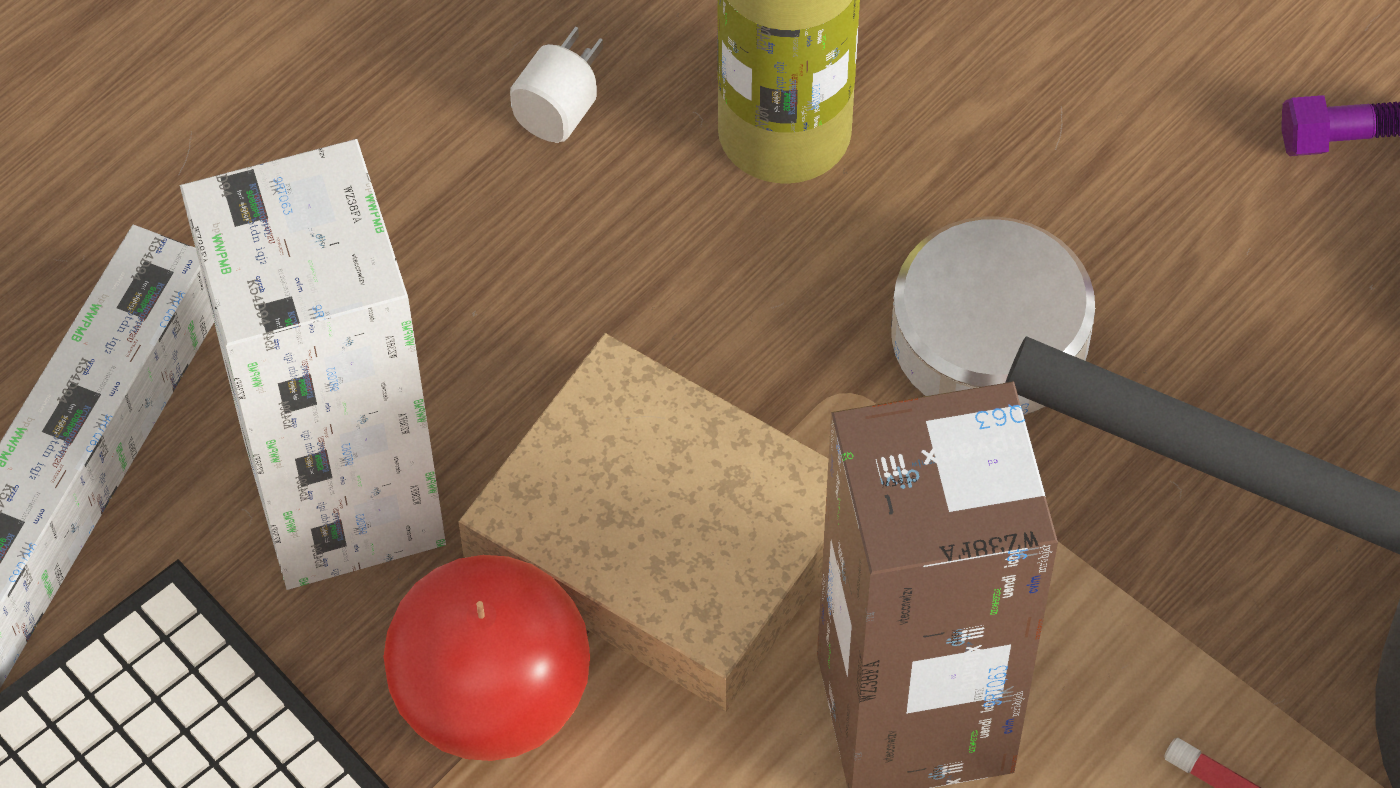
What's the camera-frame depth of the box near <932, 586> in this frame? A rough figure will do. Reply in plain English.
The box near <932, 586> has a depth from the camera of 4 feet.

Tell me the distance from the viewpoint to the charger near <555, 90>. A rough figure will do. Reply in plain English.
The distance from the camera to the charger near <555, 90> is 5 feet.

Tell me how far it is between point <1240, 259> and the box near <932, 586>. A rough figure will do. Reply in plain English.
Point <1240, 259> and the box near <932, 586> sit about 1 foot from each other.

